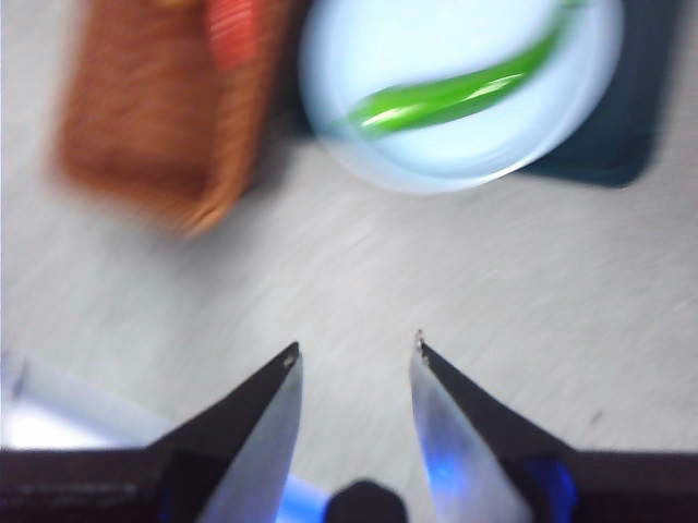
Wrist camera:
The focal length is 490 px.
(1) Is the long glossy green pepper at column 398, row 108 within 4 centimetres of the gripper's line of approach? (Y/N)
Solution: N
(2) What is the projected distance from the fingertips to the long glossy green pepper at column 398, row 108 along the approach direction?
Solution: 9.7 inches
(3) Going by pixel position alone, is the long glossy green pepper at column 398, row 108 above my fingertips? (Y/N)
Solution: Y
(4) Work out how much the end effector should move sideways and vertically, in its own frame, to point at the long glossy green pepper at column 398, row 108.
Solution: right: 1.1 inches and up: 1.9 inches
